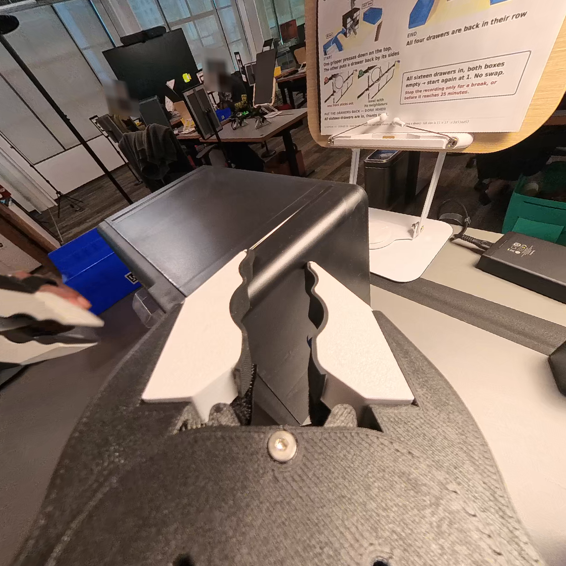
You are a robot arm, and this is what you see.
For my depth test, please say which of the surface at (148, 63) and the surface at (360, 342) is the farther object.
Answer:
surface at (148, 63)
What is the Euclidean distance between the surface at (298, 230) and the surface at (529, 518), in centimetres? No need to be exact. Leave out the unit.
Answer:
29
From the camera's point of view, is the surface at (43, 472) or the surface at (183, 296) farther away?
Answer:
surface at (43, 472)
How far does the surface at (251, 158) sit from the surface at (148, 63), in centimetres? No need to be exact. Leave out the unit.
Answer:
390
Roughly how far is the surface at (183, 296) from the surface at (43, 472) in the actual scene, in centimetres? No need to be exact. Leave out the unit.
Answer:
39
